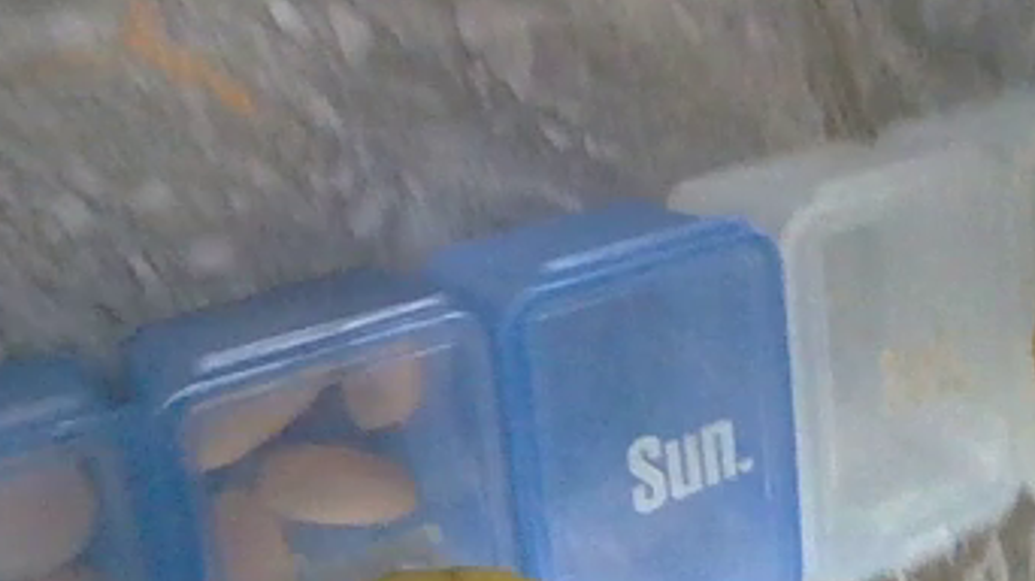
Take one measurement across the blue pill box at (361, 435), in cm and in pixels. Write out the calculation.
Actual size: about 2.8 cm
Opposite edges: (143, 490), (495, 402)
Apparent size = sqrt((495 - 143)^2 + (490 - 402)^2) = 363 px
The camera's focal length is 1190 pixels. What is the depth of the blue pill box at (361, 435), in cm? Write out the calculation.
Depth = focal length * actual size / apparent size = 1190 * 2.8 / 363 = 9.2 cm
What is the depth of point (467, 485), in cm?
9.7
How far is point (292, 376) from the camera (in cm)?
9.2
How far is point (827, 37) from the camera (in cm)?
13.3
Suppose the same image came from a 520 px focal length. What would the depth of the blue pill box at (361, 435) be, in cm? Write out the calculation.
Depth = focal length * actual size / apparent size = 520 * 2.8 / 363 = 4.0 cm
